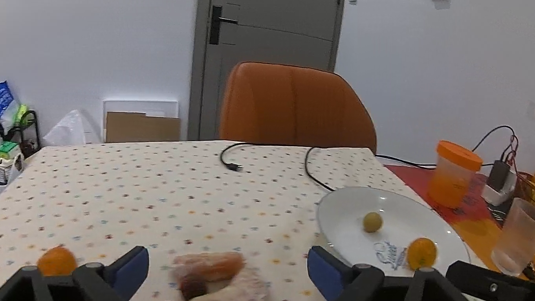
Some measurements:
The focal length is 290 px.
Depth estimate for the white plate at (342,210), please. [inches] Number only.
13.9
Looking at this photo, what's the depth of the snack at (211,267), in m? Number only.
0.255
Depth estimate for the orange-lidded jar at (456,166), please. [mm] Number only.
411
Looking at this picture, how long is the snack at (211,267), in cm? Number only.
6.6
